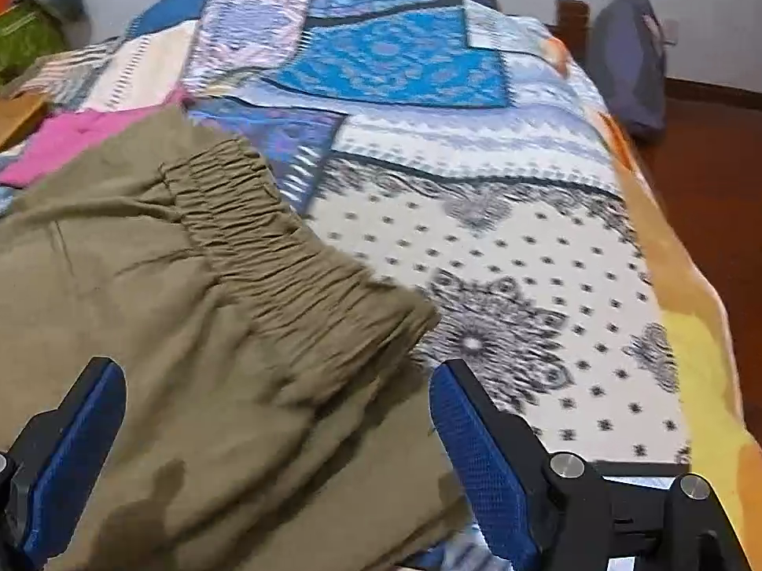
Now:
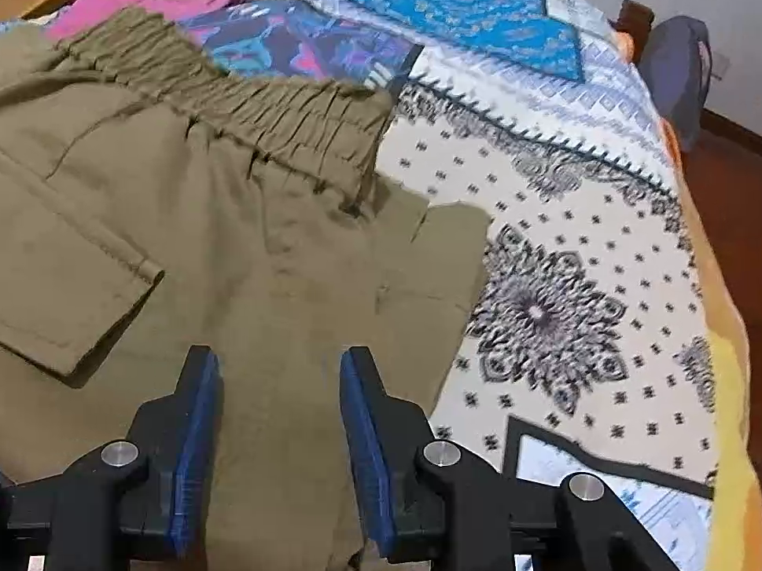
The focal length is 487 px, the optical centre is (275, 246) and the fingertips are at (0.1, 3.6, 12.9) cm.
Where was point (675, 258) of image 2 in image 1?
[619, 254]
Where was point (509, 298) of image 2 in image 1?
[445, 337]
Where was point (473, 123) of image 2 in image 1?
[401, 179]
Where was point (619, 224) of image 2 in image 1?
[554, 237]
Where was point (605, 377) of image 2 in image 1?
[550, 387]
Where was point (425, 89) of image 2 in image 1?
[350, 159]
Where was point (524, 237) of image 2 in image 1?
[457, 276]
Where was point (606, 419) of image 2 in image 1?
[554, 426]
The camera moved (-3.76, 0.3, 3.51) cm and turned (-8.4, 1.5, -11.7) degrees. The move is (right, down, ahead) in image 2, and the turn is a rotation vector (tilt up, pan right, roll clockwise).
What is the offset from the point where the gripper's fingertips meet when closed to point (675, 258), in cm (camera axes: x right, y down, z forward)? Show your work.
In image 1: (619, 254)
Lens distortion: too large to triangulate
Estimated depth ≈ 22.7 cm
Right of the camera ≈ 25.0 cm
Down from the camera ≈ 0.8 cm
Offset = (right, down, depth) − fingertips = (25.0, 0.8, 22.7) − (0.1, 3.6, 12.9) = (24.9, -2.8, 9.8) cm
Between the fingers? no
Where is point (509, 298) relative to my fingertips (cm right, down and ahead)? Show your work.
In image 1: (445, 337)
Lens distortion: too large to triangulate
Estimated depth ≈ 21.0 cm
Right of the camera ≈ 11.1 cm
Down from the camera ≈ 2.4 cm
Offset = (right, down, depth) − fingertips = (11.1, 2.4, 21.0) − (0.1, 3.6, 12.9) = (11.0, -1.2, 8.1) cm
Between the fingers? no
